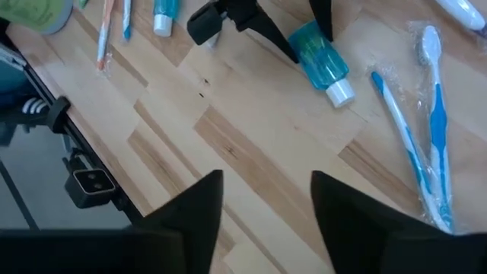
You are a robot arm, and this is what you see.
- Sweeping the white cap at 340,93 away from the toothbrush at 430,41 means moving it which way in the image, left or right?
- Left.
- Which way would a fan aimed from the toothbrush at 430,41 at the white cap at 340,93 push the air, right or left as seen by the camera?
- Left.
